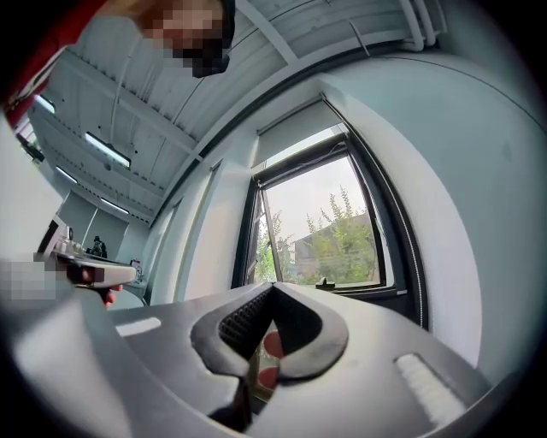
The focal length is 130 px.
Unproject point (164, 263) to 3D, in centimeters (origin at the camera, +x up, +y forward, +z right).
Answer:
(-44.4, 106.4, -109.9)

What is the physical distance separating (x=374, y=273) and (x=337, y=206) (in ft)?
1.441

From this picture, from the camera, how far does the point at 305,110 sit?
95.8 cm

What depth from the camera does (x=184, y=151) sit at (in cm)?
181.1

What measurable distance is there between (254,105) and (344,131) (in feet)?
3.642

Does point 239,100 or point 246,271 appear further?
point 239,100

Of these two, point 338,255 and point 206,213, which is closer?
point 206,213

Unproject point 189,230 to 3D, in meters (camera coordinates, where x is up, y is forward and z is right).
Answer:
(-0.124, 1.314, -0.933)

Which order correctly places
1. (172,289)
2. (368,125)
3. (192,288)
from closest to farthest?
(368,125) < (192,288) < (172,289)

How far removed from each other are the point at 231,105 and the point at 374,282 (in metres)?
2.135

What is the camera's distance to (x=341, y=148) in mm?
640

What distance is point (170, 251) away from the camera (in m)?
1.107

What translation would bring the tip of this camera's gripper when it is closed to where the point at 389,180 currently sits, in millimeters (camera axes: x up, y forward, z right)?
(189, 251, 419)

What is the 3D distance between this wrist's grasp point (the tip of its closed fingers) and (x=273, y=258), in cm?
84.9

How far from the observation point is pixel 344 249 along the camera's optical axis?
0.687m

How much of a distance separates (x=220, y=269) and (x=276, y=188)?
0.680 m

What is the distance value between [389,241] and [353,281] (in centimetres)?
42.4

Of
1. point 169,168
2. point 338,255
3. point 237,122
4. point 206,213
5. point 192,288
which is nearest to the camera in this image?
point 192,288

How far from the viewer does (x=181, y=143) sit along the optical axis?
147.5cm

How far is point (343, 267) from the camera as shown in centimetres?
68.2

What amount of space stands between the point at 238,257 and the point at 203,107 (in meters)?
1.857

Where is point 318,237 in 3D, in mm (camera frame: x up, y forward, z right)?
(-111, 778, 286)

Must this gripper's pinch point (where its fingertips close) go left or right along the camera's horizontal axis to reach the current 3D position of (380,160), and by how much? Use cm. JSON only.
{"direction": "right", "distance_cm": 42.7}

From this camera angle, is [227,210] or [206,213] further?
[227,210]

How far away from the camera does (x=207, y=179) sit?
5.483ft

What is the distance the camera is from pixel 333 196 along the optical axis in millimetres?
740

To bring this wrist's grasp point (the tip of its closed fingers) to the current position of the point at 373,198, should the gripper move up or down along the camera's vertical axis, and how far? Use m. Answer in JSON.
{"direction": "up", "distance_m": 0.132}
